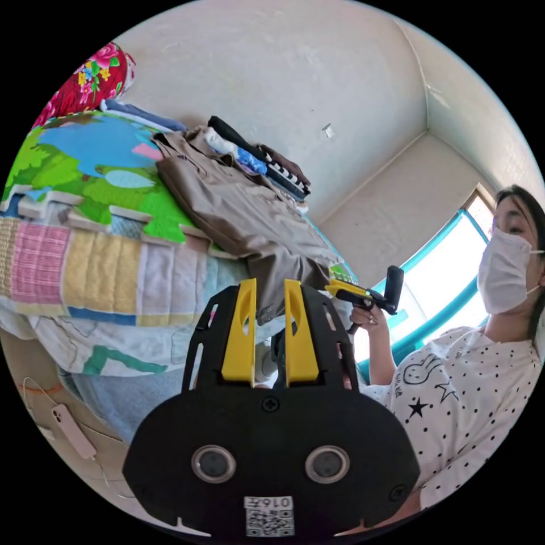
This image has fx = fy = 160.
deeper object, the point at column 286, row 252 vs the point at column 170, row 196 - The point at column 286, row 252.
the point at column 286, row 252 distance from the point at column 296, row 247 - 9.8 cm.
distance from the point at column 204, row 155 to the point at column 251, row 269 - 47.3 cm.
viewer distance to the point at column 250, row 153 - 58.9 cm.
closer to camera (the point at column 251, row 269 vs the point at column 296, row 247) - The point at column 251, row 269.
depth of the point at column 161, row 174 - 15.6 cm.
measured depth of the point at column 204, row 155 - 40.7 cm.
